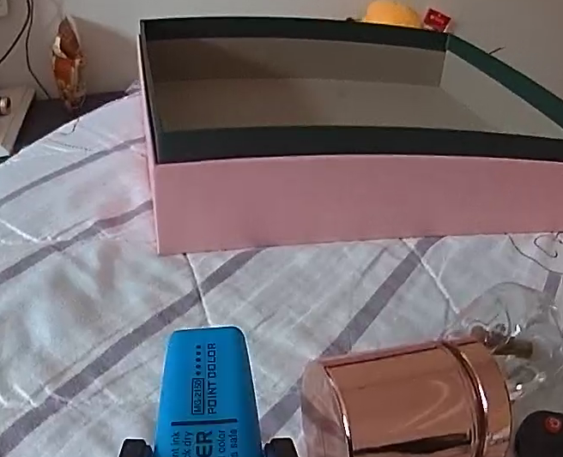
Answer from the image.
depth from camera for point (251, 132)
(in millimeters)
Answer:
Its depth is about 221 millimeters.
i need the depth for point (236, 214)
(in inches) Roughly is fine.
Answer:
It's about 9 inches away.
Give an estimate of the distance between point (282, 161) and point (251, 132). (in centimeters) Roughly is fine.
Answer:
Straight line: 2 centimeters.
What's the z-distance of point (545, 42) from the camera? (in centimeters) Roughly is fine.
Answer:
It's about 156 centimeters away.
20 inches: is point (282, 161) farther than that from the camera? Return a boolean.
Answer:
False
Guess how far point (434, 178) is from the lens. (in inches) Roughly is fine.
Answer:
It's roughly 10 inches from the lens.
